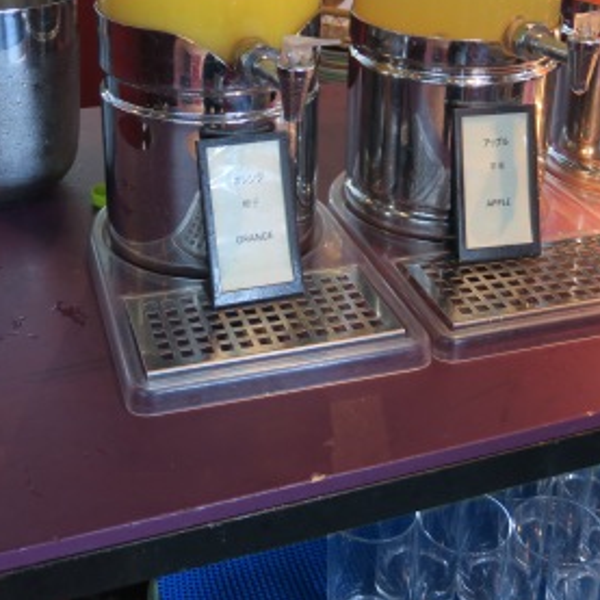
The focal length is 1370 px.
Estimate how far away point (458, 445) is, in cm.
94.8
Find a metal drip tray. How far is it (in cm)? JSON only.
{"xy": [252, 334], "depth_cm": 102.7}
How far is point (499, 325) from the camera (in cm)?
105.4
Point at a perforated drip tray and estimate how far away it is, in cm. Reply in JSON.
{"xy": [520, 284], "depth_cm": 111.1}
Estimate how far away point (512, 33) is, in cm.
112.2
